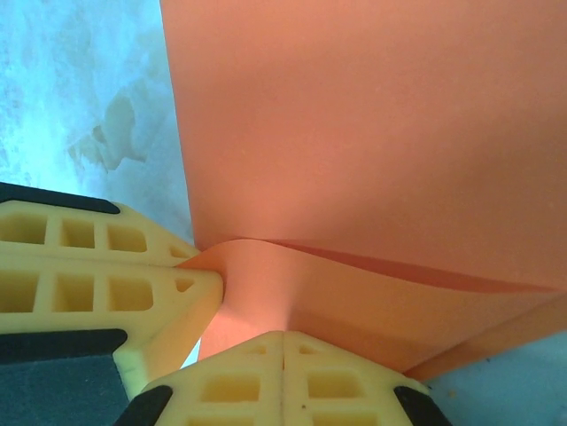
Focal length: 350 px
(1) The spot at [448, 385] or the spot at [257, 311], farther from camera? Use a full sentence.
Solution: Of the spot at [448, 385] and the spot at [257, 311], the more distant from the viewpoint is the spot at [257, 311].
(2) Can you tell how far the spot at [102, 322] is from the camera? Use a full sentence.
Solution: Along the camera's viewing axis, the spot at [102, 322] is 7 centimetres out.
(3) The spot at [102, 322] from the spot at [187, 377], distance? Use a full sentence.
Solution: A straight line from the spot at [102, 322] to the spot at [187, 377] would be 2 centimetres long.
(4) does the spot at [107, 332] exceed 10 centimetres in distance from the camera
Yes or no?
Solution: No
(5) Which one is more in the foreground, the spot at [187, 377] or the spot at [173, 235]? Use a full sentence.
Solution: Of the two, the spot at [187, 377] and the spot at [173, 235], the one nearest the camera is the spot at [187, 377].
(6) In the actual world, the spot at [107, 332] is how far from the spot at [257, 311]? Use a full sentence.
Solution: The straight-line distance between the spot at [107, 332] and the spot at [257, 311] is 4 centimetres.
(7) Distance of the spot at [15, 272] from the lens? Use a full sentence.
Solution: The spot at [15, 272] is at a depth of 7 centimetres.
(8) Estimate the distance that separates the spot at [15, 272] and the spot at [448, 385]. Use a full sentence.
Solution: Going straight from the spot at [15, 272] to the spot at [448, 385] covers 9 centimetres.
